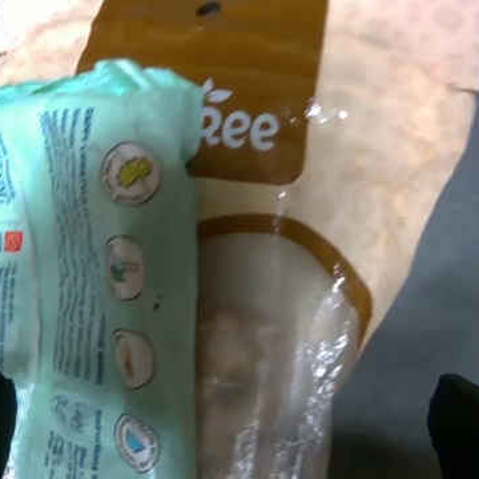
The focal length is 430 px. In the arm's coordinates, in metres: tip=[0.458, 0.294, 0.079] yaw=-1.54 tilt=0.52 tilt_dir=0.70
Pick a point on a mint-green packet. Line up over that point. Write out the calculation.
Mint-green packet: at (79, 266)
Spot straight below the gripper: (234, 370)
Error right in the image ~ -0.030 m
Error up in the image ~ 0.027 m
Image right, in the arm's axes = (cos(yaw), sin(yaw)) = (cos(-1.54), sin(-1.54)) = (0.031, -1.000)
Image up, in the arm's axes = (-sin(yaw), cos(yaw)) = (1.000, 0.031)
Move = error right * image right + error up * image up = -0.030 * (0.031, -1.000) + 0.027 * (1.000, 0.031) = (0.026, 0.031) m
New position = tip + move = (0.458, 0.294) + (0.026, 0.031) = (0.484, 0.325) m
Length of the move = sqrt(0.026**2 + 0.031**2) = 0.040 m
Lined up already (within 0.02 m)? 0.040 >= 0.02, so no
